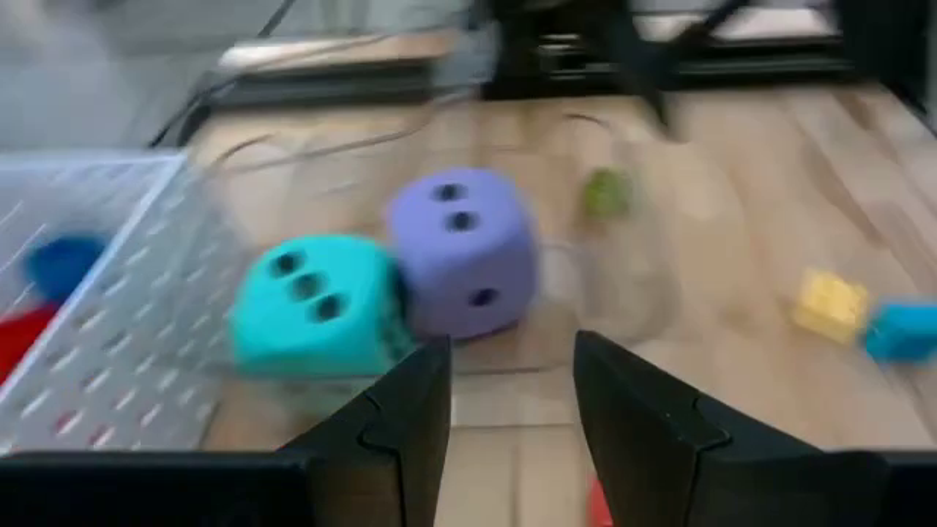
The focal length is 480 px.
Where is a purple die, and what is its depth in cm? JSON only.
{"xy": [467, 252], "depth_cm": 26.2}
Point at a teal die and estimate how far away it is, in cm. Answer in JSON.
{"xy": [316, 306], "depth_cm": 24.4}
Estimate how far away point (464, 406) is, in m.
0.290
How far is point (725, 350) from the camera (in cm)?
29.7
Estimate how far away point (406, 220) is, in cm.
28.0
